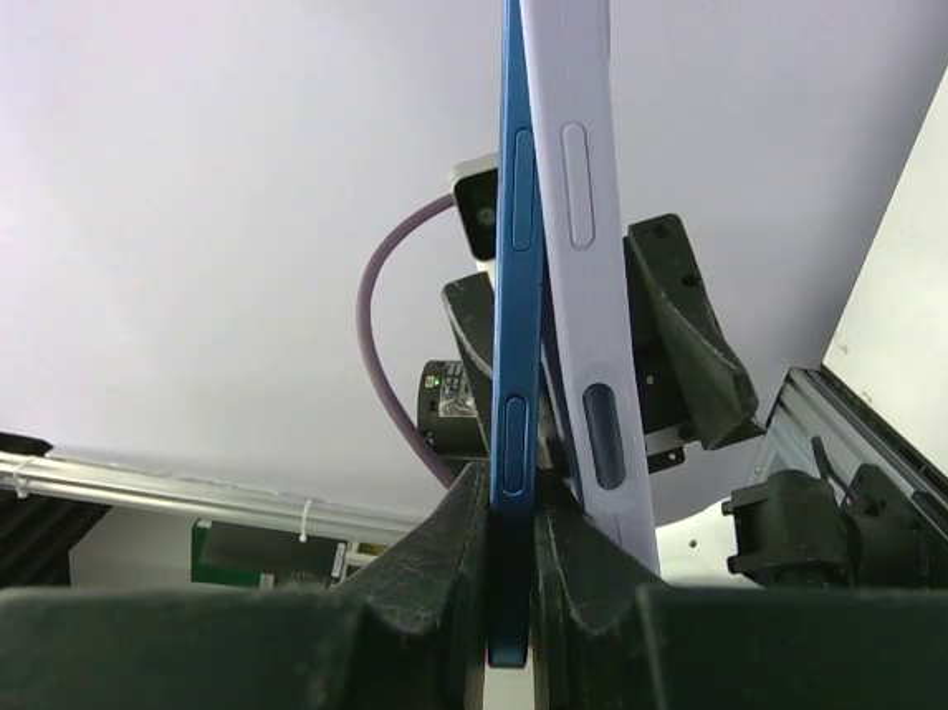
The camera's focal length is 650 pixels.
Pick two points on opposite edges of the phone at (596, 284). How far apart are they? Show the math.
Real size ≈ 1.2 cm
Endpoints: (549, 289), (626, 282)
Apparent size = sqrt((626 - 549)^2 + (289 - 282)^2) = 77 px
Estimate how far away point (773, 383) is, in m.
0.764
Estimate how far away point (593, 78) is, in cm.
9.3
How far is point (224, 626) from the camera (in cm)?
3.2
